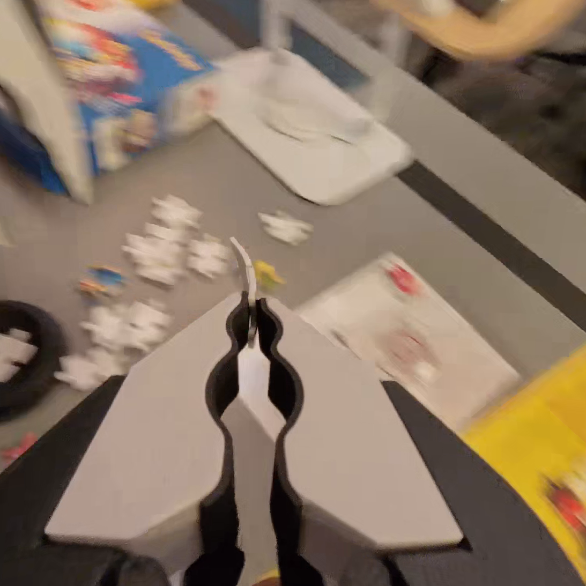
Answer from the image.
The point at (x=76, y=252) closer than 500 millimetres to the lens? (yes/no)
Yes

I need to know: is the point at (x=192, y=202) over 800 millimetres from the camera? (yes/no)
No

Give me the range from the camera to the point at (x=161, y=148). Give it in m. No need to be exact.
~0.42 metres

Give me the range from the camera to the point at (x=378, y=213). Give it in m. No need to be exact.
~0.45 metres

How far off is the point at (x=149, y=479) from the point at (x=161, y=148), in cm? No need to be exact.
~40 centimetres

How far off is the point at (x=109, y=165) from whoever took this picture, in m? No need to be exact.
~0.38 metres

